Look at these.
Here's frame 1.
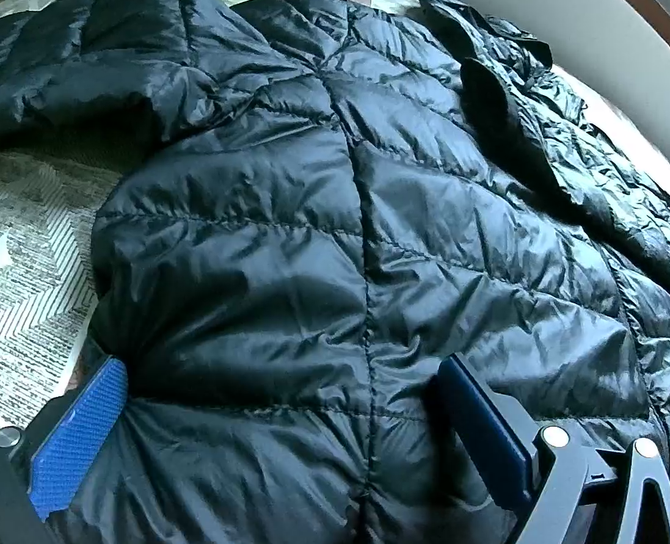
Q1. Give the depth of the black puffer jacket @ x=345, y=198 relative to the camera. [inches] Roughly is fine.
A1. 5 inches

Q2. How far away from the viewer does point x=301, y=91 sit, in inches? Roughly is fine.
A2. 6 inches

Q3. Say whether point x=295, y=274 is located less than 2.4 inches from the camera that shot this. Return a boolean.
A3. false

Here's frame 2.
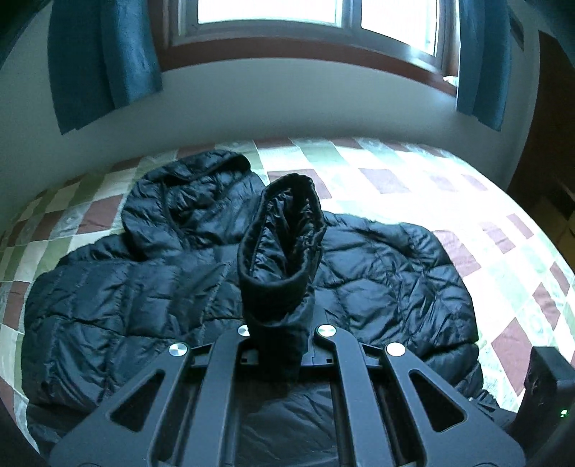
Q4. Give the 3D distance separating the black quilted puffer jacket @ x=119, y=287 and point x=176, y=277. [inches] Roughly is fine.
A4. 3 inches

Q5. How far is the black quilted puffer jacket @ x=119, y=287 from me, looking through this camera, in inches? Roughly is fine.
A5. 8 inches

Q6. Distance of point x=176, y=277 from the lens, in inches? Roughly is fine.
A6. 8 inches

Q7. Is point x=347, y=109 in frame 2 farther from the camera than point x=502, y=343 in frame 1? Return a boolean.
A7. true

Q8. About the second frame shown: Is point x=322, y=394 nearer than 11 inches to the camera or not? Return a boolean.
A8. true

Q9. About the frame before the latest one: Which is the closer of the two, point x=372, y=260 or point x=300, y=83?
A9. point x=372, y=260

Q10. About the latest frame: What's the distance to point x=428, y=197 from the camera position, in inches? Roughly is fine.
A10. 16 inches

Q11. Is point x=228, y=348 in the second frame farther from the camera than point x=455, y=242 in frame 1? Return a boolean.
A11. false

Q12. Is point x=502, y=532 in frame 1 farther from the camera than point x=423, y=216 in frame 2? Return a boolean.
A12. false

